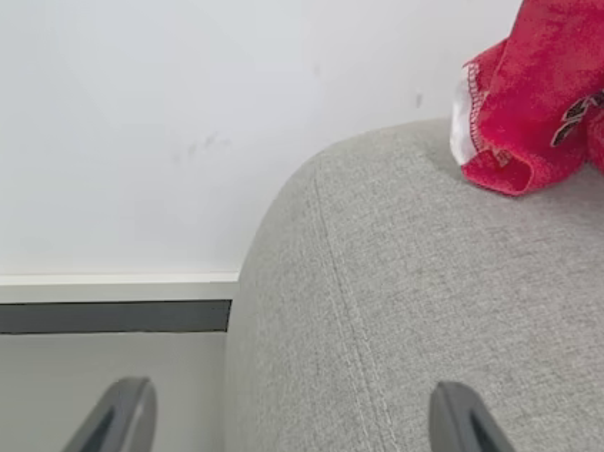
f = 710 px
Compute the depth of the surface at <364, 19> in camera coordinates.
Roughly 23.6 in
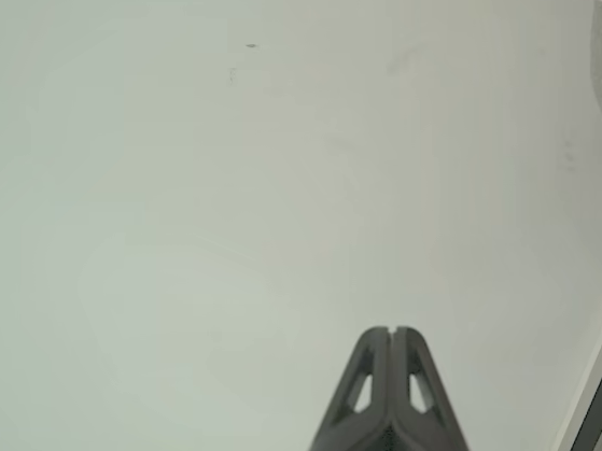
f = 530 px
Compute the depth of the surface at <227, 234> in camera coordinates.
Roughly 27.1 in
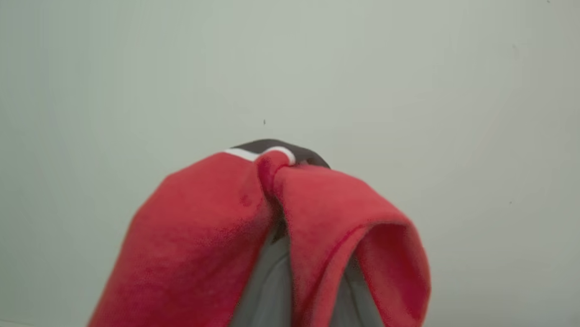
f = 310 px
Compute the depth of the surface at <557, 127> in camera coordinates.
Roughly 22.3 in
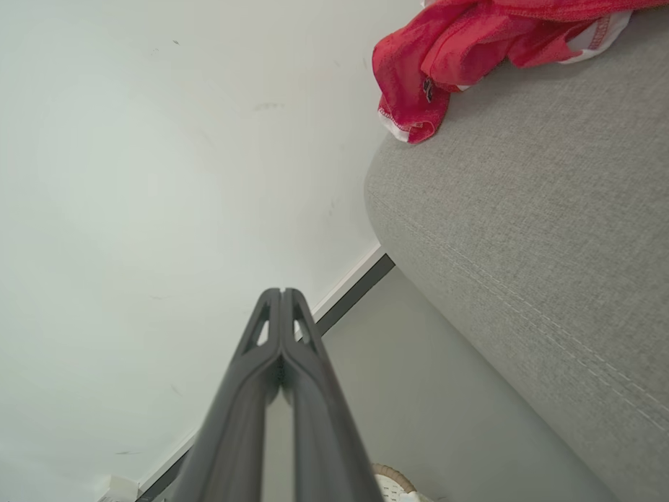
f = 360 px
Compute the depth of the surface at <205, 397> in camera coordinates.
Roughly 32.9 in
